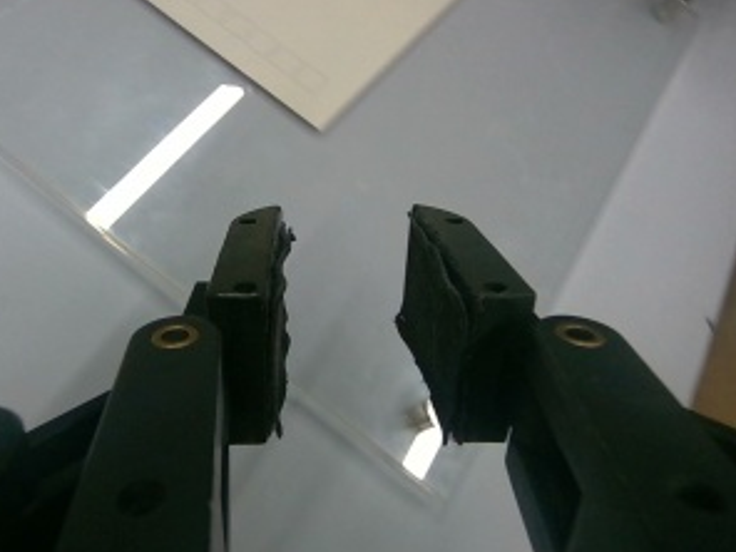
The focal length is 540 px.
[request] Estimate how far from the lens pixel (118, 220) is. [cm] Return JSON.
[reply] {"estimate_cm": 14.1}
[request] What distance is there between pixel (558, 182) and pixel (118, 220), in cm? Return JSON.
[reply] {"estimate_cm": 14.8}
[request] Give me the direct distance from pixel (451, 234) to pixel (172, 404). [cm] Return JSON.
[reply] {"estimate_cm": 5.8}
[request] Estimate how far from the lens pixel (172, 404) is. [cm] Return JSON.
[reply] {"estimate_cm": 6.2}
[request] Going by depth from the camera, is pixel (369, 473) the nearer one relative to pixel (558, 182)? Return JSON.
[reply] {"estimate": true}
[request] What distance is pixel (428, 416) from the camera at, in cm? Return JSON.
[reply] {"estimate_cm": 14.8}
[request] Quick one: depth of pixel (451, 234), in cm? Return JSON.
[reply] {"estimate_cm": 10.0}
